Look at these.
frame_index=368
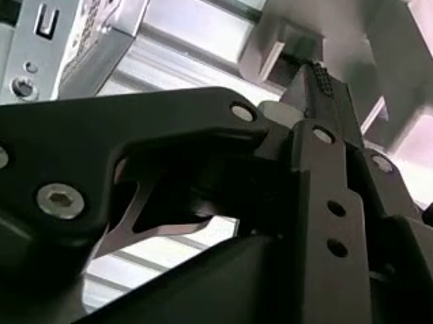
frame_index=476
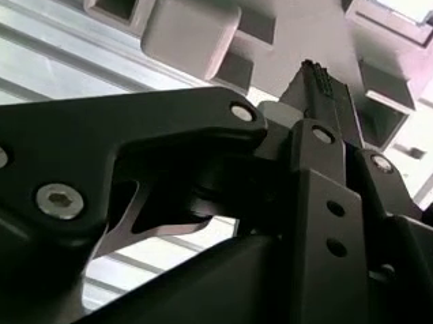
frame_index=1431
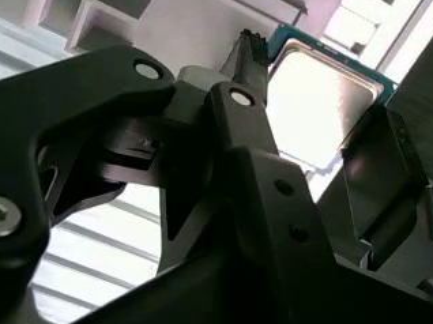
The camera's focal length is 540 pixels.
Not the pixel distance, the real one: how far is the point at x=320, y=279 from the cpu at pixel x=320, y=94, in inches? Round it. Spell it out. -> three inches
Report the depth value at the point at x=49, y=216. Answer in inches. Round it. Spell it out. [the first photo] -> three inches
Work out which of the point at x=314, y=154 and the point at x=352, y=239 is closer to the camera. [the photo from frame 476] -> the point at x=352, y=239
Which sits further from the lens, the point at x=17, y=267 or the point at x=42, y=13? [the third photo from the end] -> the point at x=42, y=13
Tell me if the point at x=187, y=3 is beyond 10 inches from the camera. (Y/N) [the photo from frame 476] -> N
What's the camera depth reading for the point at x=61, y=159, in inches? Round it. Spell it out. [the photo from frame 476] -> three inches
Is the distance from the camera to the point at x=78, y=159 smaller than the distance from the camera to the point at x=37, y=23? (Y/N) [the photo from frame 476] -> Y
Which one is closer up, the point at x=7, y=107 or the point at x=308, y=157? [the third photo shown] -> the point at x=7, y=107
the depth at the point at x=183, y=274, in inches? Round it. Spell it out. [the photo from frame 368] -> three inches
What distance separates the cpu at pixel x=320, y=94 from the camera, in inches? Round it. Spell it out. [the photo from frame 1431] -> six inches
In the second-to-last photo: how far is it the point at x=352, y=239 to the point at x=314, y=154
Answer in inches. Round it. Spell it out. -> one inch
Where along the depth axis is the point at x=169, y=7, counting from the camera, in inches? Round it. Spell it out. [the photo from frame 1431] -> fourteen inches
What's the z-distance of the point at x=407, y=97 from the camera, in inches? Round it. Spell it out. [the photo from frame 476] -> twelve inches
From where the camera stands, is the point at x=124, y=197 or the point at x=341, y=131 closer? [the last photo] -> the point at x=341, y=131
